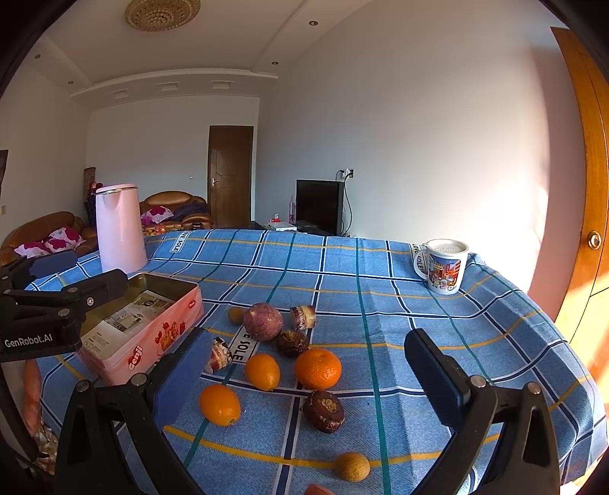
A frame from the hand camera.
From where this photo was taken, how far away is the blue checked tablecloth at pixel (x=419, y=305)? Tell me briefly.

The depth is 0.38 metres.

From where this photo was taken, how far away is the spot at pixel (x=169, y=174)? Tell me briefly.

The depth is 3.49 metres.

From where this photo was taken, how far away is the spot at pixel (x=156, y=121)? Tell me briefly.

The depth is 3.01 metres.

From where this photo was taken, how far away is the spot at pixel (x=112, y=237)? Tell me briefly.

The depth is 0.40 metres.

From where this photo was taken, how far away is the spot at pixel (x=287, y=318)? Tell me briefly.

The depth is 0.34 metres.

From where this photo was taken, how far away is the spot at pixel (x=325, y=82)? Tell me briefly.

The depth is 1.86 metres.

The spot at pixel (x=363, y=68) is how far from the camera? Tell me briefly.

Close to 1.36 metres.

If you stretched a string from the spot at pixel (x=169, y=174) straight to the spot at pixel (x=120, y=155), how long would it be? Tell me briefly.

I get 1.11 metres.

